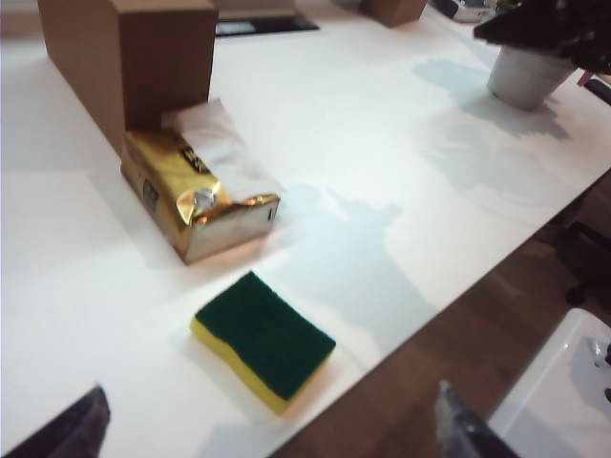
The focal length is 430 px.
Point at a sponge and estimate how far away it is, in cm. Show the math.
Position in the image: (263, 339)
Endpoints: (212, 299), (307, 379)
Size in the image = √((307 − 212)² + (379 − 299)²) = 124 px
Actual size ≈ 10.1 cm
Distance = focal length × actual size ÷ size in the image = 430 × 10.1 ÷ 124 = 35.0 cm
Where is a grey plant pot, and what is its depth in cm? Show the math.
Position in the image: (529, 72)
Endpoints: (492, 69), (557, 88)
Size in the image = √((557 − 492)² + (88 − 69)²) = 68 px
Actual size ≈ 13.0 cm
Distance = focal length × actual size ÷ size in the image = 430 × 13.0 ÷ 68 = 82.2 cm
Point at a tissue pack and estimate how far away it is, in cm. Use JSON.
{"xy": [195, 191], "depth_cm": 39.2}
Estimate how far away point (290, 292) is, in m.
0.42
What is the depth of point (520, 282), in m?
1.76
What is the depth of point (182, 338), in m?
0.36
